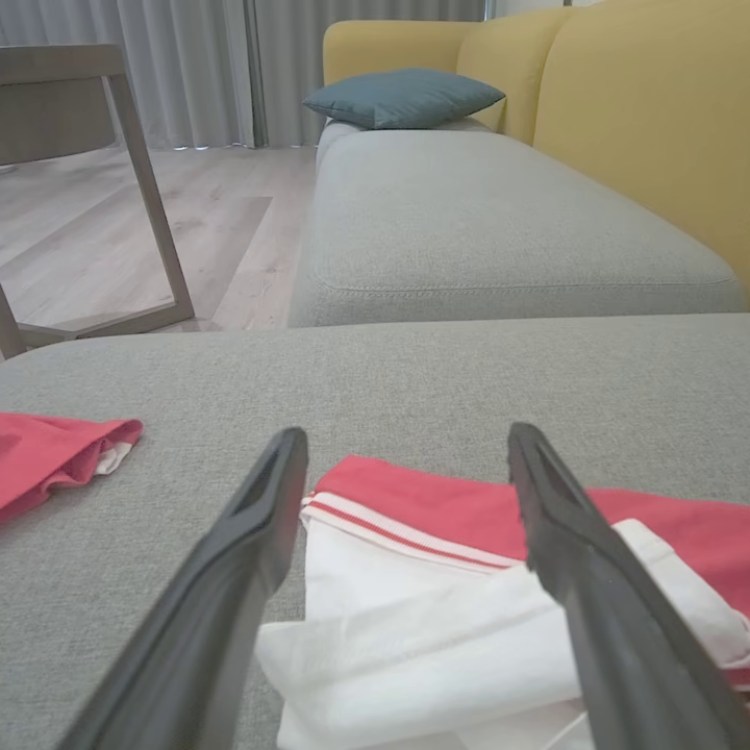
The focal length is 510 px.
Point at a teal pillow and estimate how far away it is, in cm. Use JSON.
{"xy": [411, 97], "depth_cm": 151.1}
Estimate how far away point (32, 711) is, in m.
0.164
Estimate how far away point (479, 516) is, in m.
0.215
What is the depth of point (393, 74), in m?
1.676
